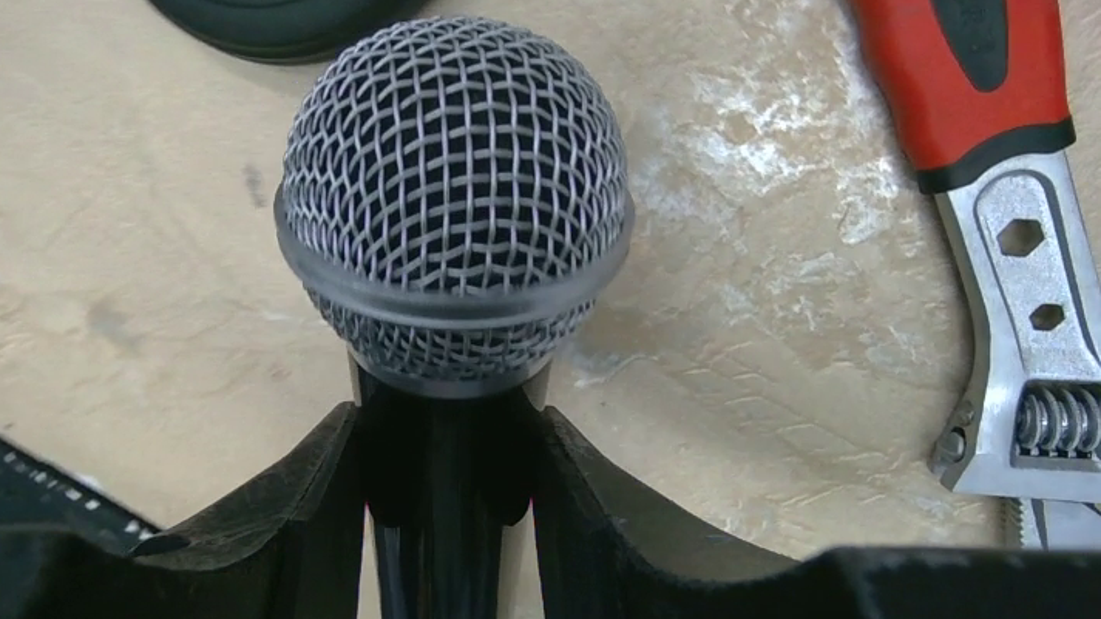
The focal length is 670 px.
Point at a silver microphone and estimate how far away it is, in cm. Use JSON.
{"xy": [453, 206], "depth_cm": 9.4}
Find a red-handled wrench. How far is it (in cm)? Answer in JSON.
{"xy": [958, 17], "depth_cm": 13.9}
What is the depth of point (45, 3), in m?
0.200
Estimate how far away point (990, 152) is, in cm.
14.6
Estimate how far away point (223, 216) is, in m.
0.209
